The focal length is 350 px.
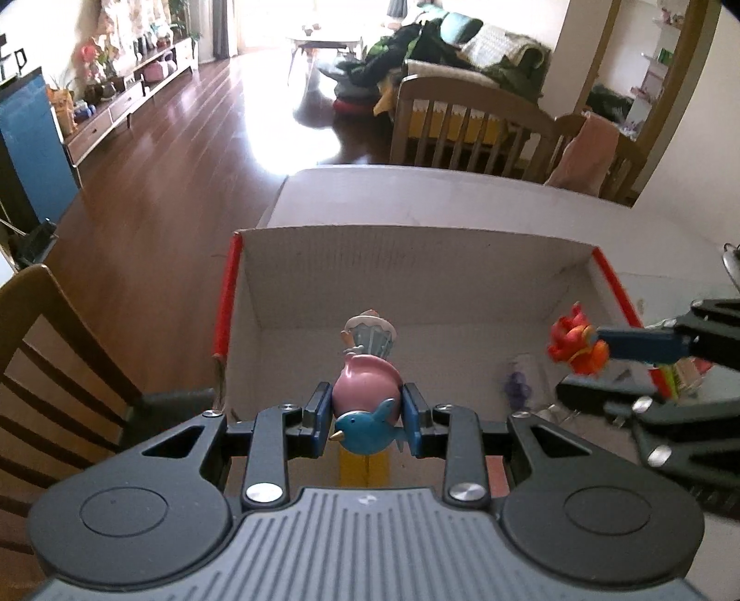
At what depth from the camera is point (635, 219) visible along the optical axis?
50.3cm

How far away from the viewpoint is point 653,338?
13.2cm

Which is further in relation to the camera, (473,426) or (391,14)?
(391,14)

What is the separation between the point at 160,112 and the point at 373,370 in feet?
10.233

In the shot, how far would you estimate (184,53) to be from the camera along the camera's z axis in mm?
2477

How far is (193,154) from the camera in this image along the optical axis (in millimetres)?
1776

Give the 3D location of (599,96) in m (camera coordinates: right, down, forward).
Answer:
(2.249, -2.072, 2.333)

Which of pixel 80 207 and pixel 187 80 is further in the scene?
pixel 187 80

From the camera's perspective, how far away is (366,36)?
2433mm

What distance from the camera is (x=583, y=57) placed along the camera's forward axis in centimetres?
132.9

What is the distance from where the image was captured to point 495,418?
0.858 feet

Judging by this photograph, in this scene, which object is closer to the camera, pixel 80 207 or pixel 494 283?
pixel 494 283

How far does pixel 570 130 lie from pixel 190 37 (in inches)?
150.77

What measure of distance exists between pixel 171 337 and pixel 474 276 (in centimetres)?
114.9

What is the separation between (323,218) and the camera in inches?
14.96

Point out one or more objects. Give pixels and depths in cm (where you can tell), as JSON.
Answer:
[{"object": "open cardboard box", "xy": [416, 268], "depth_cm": 25.0}, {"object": "white table", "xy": [463, 194], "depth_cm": 44.1}, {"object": "dragon toy", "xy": [576, 347], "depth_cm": 15.5}, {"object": "dark wooden chair", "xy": [51, 370]}]

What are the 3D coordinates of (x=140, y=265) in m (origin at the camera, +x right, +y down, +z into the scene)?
(-0.974, -0.191, 1.254)

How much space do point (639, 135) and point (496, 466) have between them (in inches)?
116.21
